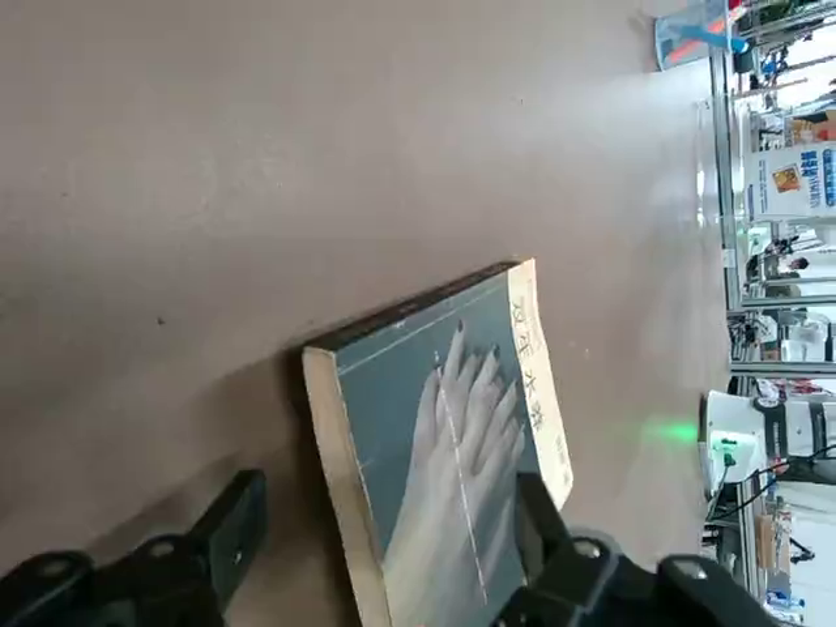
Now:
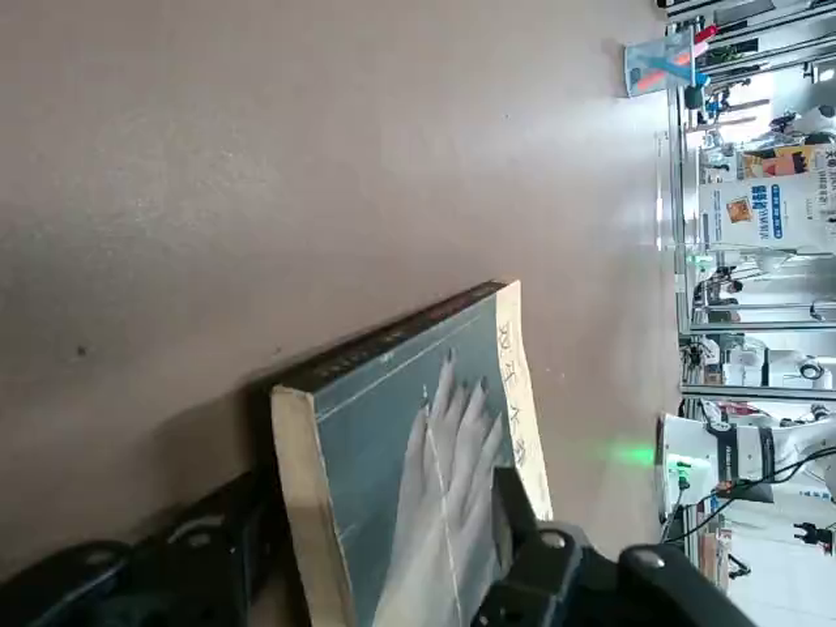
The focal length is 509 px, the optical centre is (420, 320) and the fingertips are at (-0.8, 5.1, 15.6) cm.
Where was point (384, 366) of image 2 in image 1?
[398, 332]
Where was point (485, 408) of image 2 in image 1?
[498, 374]
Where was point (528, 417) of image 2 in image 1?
[545, 386]
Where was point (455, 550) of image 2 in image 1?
[468, 495]
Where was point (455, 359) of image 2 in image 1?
[466, 329]
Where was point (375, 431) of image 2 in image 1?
[390, 386]
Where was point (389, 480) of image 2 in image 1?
[404, 429]
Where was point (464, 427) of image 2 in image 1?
[476, 389]
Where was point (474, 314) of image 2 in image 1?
[486, 289]
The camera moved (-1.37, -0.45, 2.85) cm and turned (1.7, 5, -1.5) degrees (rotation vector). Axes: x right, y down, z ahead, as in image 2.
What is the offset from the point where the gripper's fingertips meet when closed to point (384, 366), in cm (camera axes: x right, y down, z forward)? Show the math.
Same point in image 1: (398, 332)
Lens distortion: small
Corrected for the turn = (398, 332) rotated by (-1.7, -5, 1.5) degrees = (353, 346)
Shift in x = 353 - 384 = -31 px
Pixels from centre = 353 - 420 = -67 px
Depth = (focal length * move right - pixels from centre * move ahead) / shift = (509 * (-1.37) - (-67) * 2.85) / (-31) = (-697.33 - (-190.95)) / (-31) = -506.38 / (-31) = 16.3 cm
Right of the camera = (x - centre x) * depth / focal length = (384 - 420) * 16.3 / 509 = -1.2 cm
Down from the camera = (y - centre y) * depth / focal length = (366 - 320) * 16.3 / 509 = 1.5 cm
Offset = (right, down, depth) - fingertips = (-1.2, 1.5, 16.3) - (-0.8, 5.1, 15.6) = (-0.4, -3.6, 0.7) cm
Would closing now pinch that exact spot? no
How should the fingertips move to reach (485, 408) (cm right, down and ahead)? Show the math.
Same point in image 1: (498, 374)
Lens distortion: small
Corrected for the turn = (498, 374) rotated by (-1.7, -5, 1.5) degrees = (452, 390)
Shift in x = 452 - 485 = -33 px
Pixels from centre = 452 - 420 = 32 px
Depth = (focal length * move right - pixels from centre * move ahead) / shift = (509 * (-1.37) - 32 * 2.85) / (-33) = (-697.33 - 91.2) / (-33) = -788.53 / (-33) = 23.9 cm
Right of the camera = (x - centre x) * depth / focal length = (485 - 420) * 23.9 / 509 = 3.1 cm
Down from the camera = (y - centre y) * depth / focal length = (408 - 320) * 23.9 / 509 = 4.1 cm
Offset = (right, down, depth) - fingertips = (3.1, 4.1, 23.9) - (-0.8, 5.1, 15.6) = (3.9, -1.0, 8.3) cm
Would closing now pinch that exact spot? no
